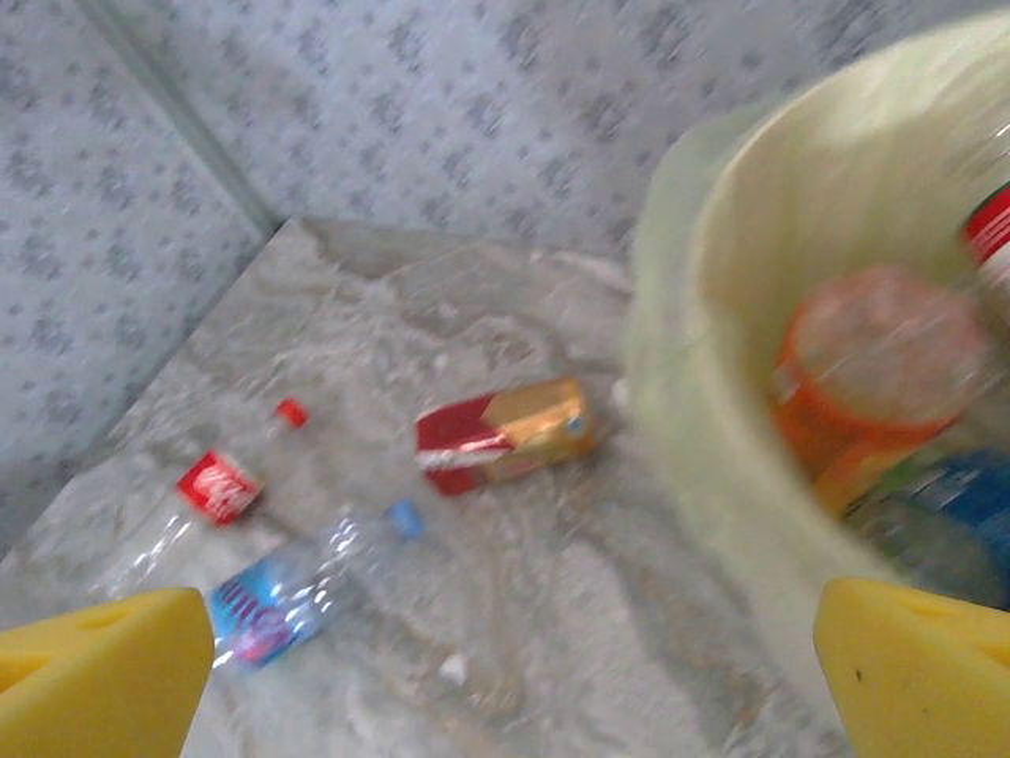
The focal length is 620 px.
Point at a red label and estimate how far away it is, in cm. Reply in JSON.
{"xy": [215, 488], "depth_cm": 54.3}
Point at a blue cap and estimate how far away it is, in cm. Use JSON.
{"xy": [404, 514], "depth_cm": 48.4}
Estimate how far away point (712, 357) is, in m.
0.18
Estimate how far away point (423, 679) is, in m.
0.45
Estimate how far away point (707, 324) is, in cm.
19.0
